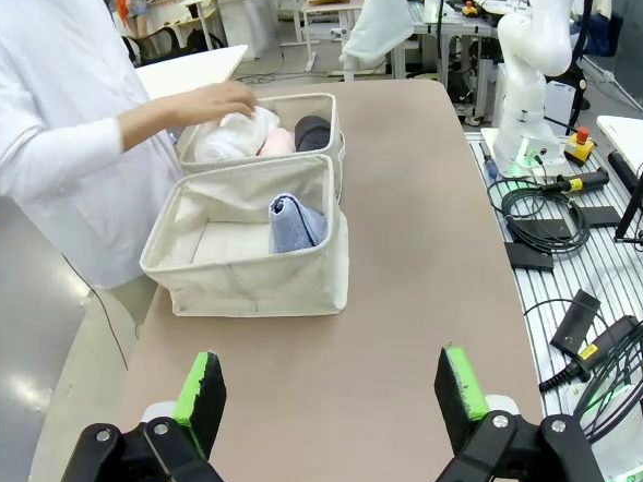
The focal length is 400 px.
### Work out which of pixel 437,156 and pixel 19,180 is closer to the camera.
Pixel 19,180.

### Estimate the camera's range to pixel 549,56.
699 millimeters.

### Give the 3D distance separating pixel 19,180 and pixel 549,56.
1015 millimeters.

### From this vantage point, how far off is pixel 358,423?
457 millimeters.

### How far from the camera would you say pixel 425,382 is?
484 millimeters.

